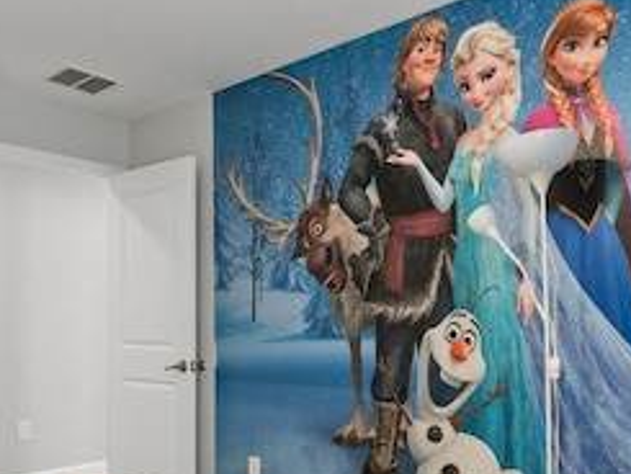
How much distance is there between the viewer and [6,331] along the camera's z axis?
487 centimetres

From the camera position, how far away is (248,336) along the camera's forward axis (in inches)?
140

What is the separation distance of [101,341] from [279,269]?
244 cm

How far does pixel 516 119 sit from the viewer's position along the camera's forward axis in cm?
253

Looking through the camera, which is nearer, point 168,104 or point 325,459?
point 325,459

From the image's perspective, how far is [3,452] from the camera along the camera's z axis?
4.72 m

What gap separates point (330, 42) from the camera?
10.7 feet

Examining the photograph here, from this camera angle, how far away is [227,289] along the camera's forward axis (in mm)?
3698

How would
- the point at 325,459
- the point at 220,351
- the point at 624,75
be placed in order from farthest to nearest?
the point at 220,351, the point at 325,459, the point at 624,75

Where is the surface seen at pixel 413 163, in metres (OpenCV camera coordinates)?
(0.43, -0.29, 2.87)

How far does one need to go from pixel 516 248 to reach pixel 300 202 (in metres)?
1.22

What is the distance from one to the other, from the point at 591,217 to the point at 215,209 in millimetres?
2158

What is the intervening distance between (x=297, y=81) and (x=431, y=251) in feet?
3.89

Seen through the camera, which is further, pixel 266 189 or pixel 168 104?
pixel 168 104

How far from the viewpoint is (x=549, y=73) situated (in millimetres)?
2438

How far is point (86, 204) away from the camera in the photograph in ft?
17.6

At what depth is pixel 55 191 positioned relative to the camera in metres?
5.20

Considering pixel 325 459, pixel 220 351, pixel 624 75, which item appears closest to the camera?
pixel 624 75

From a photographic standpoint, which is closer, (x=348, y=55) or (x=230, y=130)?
(x=348, y=55)

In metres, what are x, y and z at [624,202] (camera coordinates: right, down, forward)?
(1.05, -0.11, 2.20)

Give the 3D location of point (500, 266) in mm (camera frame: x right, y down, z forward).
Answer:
(716, 119, 2522)

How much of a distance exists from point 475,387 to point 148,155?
103 inches

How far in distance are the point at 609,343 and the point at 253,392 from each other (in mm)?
1899
